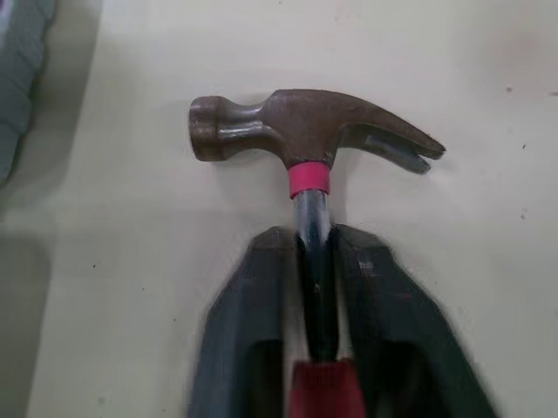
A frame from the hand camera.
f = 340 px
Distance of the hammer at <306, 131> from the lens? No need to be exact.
4 inches
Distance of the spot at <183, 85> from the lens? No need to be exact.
5 inches
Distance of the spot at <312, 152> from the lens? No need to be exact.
4 inches
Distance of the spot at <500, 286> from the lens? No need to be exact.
4 inches
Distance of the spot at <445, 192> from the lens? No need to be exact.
4 inches
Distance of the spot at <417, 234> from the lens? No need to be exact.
4 inches
